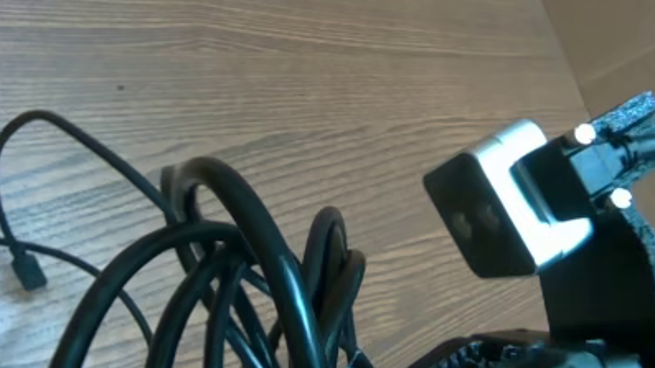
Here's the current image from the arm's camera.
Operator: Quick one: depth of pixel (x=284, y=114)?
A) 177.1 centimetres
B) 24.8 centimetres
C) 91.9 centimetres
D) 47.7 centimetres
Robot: D
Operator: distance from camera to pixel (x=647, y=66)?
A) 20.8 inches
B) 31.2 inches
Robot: B
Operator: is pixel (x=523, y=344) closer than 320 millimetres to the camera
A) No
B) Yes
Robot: B
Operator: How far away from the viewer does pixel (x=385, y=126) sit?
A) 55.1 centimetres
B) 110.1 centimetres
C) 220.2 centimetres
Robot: A
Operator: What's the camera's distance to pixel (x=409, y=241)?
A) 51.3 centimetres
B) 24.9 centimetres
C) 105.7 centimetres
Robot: A
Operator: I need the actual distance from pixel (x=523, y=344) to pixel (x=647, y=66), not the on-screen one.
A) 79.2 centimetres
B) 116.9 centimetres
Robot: A
